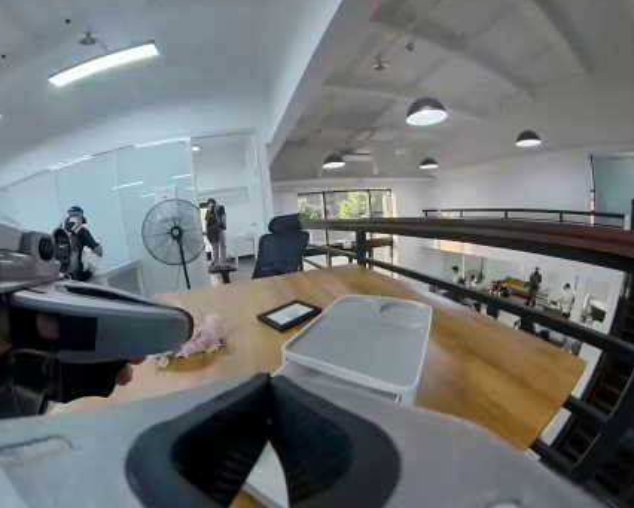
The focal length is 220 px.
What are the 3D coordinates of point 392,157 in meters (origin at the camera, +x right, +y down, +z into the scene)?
(2.183, -2.710, 6.217)

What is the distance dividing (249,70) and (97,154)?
105.71 inches

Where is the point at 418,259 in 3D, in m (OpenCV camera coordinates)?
(2.933, 0.152, 6.447)

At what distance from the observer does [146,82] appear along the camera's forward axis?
7.574ft

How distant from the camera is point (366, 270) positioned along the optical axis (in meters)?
1.07

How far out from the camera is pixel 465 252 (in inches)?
222.17

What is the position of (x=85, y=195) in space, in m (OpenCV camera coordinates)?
(-3.420, -0.965, 2.249)

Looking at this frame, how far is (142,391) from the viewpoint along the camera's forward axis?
0.991 feet

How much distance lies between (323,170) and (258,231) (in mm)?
3131

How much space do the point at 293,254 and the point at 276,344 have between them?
1.40 meters

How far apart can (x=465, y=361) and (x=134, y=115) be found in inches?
166.41

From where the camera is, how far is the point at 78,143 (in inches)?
82.13

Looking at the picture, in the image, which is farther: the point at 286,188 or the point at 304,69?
the point at 286,188

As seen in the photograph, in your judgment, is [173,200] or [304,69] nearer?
[304,69]

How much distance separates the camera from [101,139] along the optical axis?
7.351 ft

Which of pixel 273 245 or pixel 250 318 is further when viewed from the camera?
pixel 273 245

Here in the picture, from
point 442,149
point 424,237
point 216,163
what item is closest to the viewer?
point 424,237

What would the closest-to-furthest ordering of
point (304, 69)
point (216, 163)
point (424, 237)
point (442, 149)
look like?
point (424, 237) → point (304, 69) → point (216, 163) → point (442, 149)

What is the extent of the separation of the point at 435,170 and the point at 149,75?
7.26m

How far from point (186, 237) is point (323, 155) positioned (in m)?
4.36

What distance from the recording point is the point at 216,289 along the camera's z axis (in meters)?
0.90

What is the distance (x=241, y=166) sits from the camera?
4257 mm

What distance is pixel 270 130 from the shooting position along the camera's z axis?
3.00 meters
